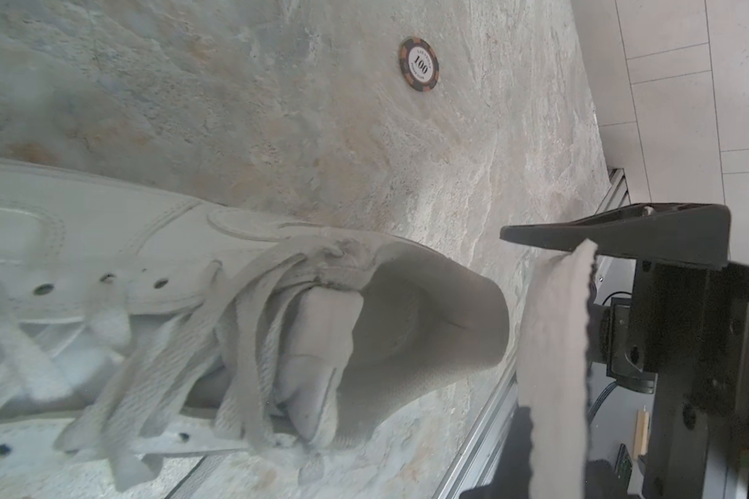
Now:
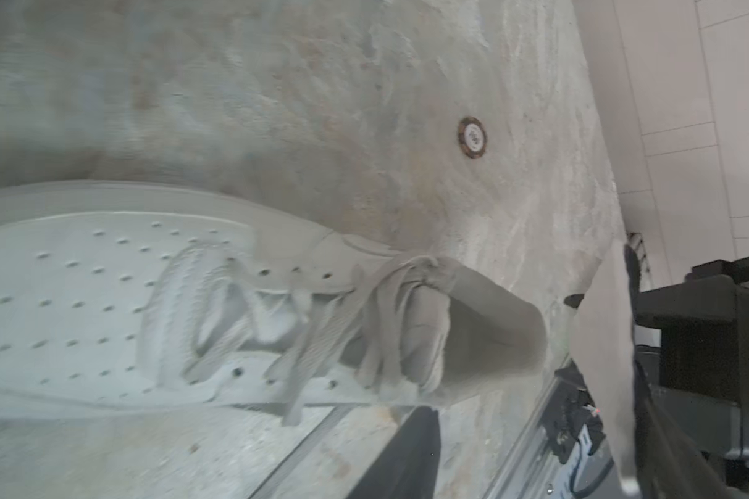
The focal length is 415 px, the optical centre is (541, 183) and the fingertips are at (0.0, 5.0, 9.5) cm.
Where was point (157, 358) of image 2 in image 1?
out of view
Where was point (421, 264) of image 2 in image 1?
[314, 254]
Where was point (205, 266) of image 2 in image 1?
out of view
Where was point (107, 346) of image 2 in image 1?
out of view
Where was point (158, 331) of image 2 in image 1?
out of view
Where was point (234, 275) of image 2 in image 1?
out of view
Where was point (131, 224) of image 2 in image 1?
out of view
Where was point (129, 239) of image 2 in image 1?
out of view
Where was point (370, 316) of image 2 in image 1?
[228, 342]
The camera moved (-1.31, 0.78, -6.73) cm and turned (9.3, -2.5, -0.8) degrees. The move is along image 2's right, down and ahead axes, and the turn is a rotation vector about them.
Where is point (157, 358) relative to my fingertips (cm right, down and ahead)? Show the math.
In image 1: out of view, so can't triangulate
Depth by eye ~ 15.4 cm
Right of the camera ~ -14.3 cm
Down from the camera ~ 6.1 cm
Offset = (right, down, depth) - fingertips = (-14.3, 6.1, 15.4) - (0.0, 5.0, 9.5) = (-14.3, 1.1, 5.9) cm
Between the fingers? no
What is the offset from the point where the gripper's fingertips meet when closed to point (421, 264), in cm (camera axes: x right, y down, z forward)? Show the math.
In image 1: (314, 254)
Lens distortion: small
Without the rotation = (314, 254) rotated by (-9.3, 2.5, 0.8) degrees = (327, 320)
Disparity in x = 327 - 421 = -94 px
Pixels from centre = 327 - 541 = -214 px
Depth = (focal length * move right - pixels from centre * move ahead) / disparity = (415 * (-1.31) - (-214) * (-6.73)) / (-94) = (-543.65 - 1440.22) / (-94) = -1983.87 / (-94) = 21.1 cm
Right of the camera ~ -6.1 cm
Down from the camera ~ 3.8 cm
Offset = (right, down, depth) - fingertips = (-6.1, 3.8, 21.1) - (0.0, 5.0, 9.5) = (-6.1, -1.2, 11.6) cm
Between the fingers? no
